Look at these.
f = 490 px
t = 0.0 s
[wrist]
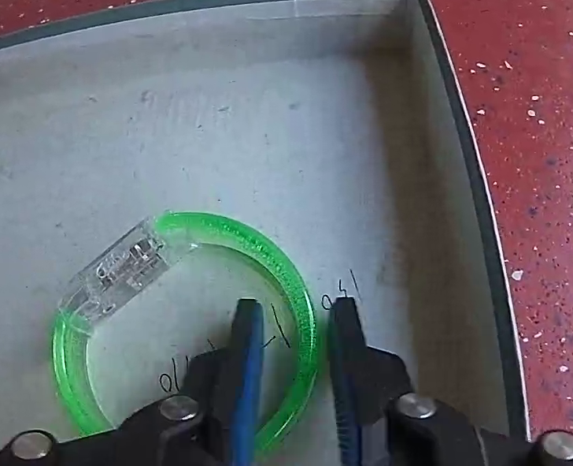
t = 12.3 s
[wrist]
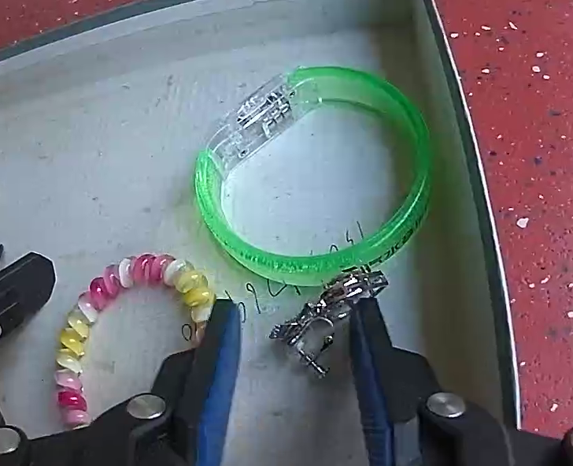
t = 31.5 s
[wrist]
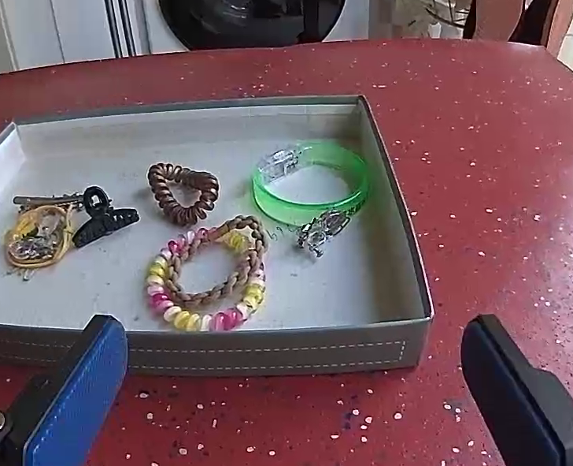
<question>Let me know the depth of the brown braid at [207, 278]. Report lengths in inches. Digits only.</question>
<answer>10.1</answer>
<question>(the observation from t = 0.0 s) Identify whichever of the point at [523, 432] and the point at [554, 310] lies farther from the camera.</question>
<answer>point at [554, 310]</answer>
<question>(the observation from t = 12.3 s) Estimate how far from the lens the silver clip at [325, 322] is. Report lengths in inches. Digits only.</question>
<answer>5.0</answer>
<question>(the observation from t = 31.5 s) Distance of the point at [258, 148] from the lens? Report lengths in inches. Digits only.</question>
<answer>14.0</answer>
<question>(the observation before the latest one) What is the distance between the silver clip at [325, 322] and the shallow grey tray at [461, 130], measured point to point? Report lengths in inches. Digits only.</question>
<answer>2.4</answer>
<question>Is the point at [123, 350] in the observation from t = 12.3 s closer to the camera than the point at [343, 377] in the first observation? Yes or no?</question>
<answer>no</answer>
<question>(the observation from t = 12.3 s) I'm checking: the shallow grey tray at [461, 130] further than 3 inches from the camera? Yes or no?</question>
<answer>yes</answer>
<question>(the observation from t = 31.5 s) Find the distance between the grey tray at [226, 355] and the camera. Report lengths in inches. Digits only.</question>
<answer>7.9</answer>
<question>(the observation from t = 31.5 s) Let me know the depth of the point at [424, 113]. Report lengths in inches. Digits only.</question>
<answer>15.7</answer>
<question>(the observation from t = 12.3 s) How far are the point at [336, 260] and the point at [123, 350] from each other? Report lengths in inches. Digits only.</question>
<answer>2.9</answer>
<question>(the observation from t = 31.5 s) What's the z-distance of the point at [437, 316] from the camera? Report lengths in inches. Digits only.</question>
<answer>9.4</answer>
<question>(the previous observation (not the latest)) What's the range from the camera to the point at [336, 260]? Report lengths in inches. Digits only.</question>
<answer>5.1</answer>
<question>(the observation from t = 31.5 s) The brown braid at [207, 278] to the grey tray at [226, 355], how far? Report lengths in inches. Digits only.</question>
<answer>2.5</answer>
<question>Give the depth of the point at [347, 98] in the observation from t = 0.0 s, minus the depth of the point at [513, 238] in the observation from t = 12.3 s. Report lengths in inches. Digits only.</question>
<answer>1.2</answer>
